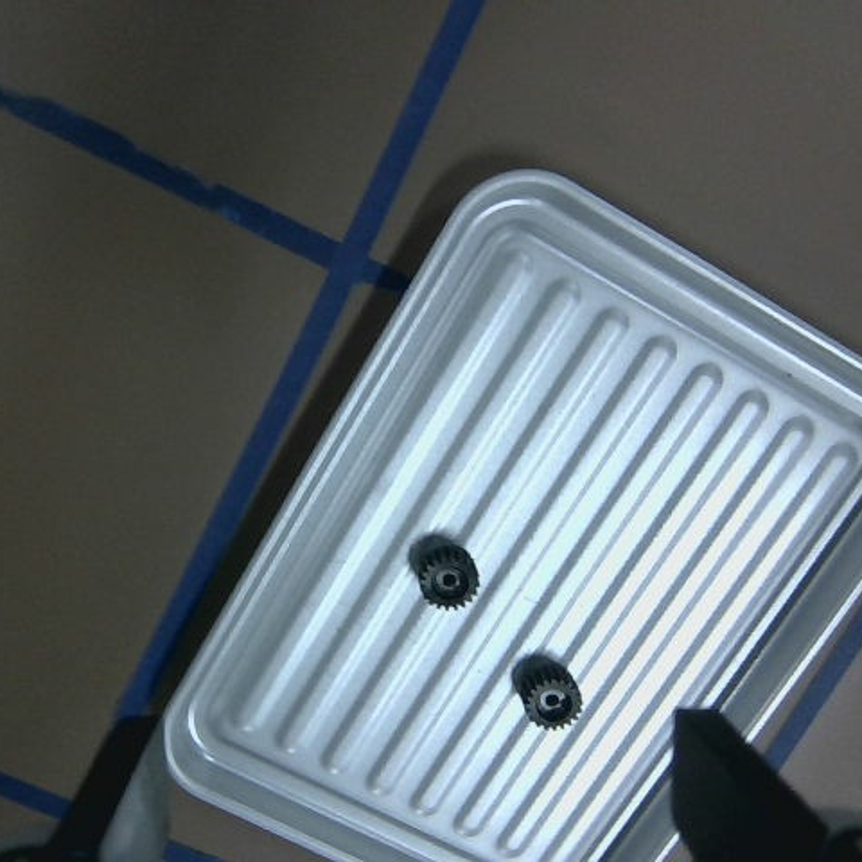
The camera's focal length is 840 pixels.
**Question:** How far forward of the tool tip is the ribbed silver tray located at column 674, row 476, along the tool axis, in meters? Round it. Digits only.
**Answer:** 0.15

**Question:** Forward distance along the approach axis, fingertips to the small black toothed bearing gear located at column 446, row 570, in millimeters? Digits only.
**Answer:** 140

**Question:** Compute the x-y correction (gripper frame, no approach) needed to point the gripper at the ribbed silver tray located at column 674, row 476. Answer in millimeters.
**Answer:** right: 104; up: 25

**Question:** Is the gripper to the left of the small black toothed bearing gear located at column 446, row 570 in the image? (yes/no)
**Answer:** Yes.

